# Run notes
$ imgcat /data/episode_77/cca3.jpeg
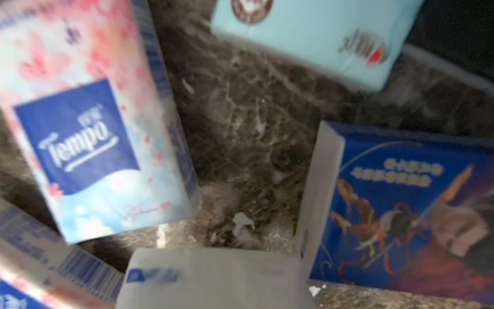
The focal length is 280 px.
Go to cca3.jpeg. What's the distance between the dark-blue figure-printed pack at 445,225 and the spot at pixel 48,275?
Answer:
Just about 14.8 centimeters.
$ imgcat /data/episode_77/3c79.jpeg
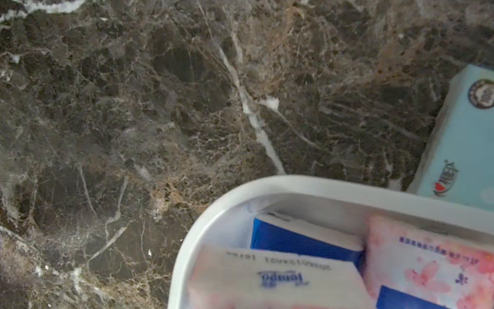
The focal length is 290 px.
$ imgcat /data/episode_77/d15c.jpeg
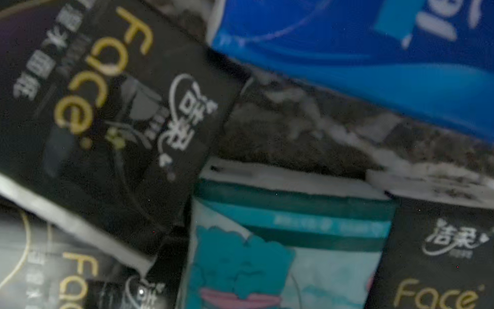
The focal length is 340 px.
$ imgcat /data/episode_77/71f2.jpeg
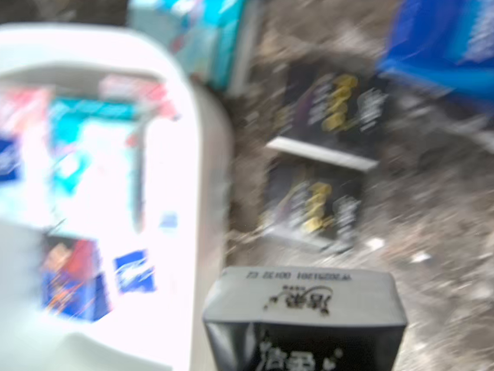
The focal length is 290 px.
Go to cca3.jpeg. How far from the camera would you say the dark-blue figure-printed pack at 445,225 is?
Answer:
It's about 9.8 centimeters away.
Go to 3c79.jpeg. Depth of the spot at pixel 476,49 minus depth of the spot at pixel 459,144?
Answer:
It's 2.5 centimeters deeper.
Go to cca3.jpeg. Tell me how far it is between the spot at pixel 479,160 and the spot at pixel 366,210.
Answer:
It comes to 3.4 centimeters.
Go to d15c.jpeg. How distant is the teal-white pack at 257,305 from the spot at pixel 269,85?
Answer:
5.8 centimeters or so.
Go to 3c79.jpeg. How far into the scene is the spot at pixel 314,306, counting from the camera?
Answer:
Roughly 6.7 centimeters.
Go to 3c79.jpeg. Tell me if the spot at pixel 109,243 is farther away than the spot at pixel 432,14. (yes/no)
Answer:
Yes
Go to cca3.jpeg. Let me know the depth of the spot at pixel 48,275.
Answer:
Approximately 10.4 centimeters.
